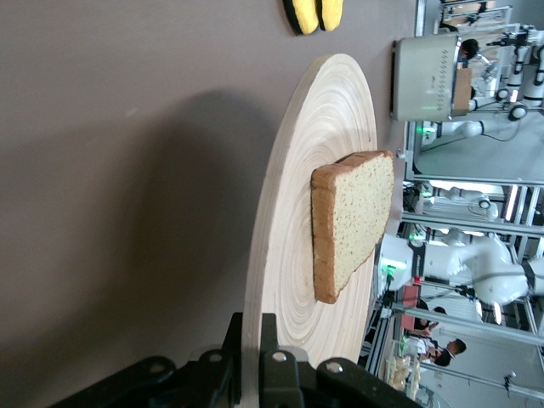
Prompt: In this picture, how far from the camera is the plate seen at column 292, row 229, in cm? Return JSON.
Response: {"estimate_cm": 21.6}

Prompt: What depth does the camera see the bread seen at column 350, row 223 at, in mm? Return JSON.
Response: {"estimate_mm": 270}

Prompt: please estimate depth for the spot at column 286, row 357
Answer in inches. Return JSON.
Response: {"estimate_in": 4.7}

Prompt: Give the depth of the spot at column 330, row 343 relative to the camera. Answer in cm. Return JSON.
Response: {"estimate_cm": 30.0}

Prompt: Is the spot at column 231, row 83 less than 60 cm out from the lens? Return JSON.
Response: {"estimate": true}

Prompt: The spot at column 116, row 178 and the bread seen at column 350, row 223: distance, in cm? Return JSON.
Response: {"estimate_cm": 17.6}

